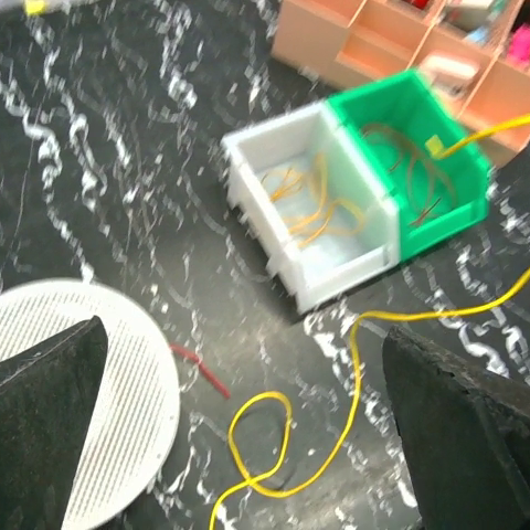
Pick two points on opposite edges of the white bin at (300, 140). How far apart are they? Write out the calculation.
Physical size ≈ 18.7 cm
Edge pixels: (264, 121), (358, 284)
Size in the image = √((358 − 264)² + (284 − 121)²) = 188 px
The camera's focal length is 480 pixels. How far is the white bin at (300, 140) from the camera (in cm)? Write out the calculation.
Distance from the camera = focal length × physical size ÷ size in the image = 480 × 18.7 ÷ 188 = 47.7 cm
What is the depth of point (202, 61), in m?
0.59
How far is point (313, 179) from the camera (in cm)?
54.5
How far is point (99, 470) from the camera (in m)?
0.36
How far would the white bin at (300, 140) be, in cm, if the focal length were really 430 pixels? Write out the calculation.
Distance from the camera = focal length × physical size ÷ size in the image = 430 × 18.7 ÷ 188 = 42.8 cm
